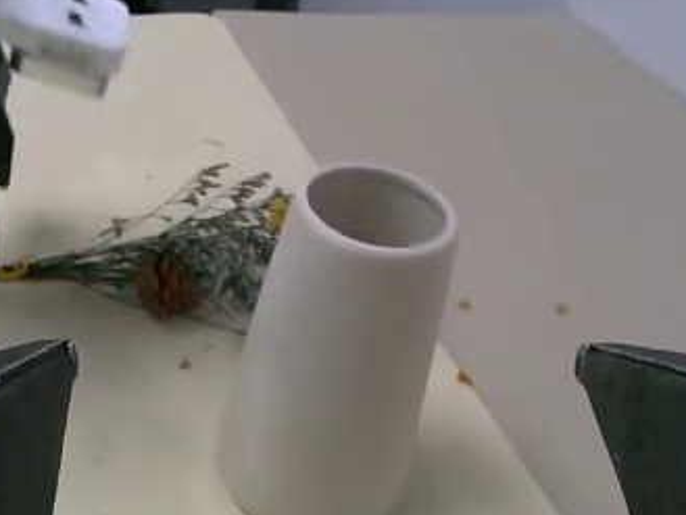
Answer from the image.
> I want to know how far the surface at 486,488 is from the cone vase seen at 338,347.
5.7 inches.
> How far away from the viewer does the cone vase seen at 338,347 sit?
10.7 inches.
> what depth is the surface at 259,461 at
12.0 inches.
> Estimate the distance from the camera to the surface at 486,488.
14.8 inches.
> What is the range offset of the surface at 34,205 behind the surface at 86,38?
5.2 inches.
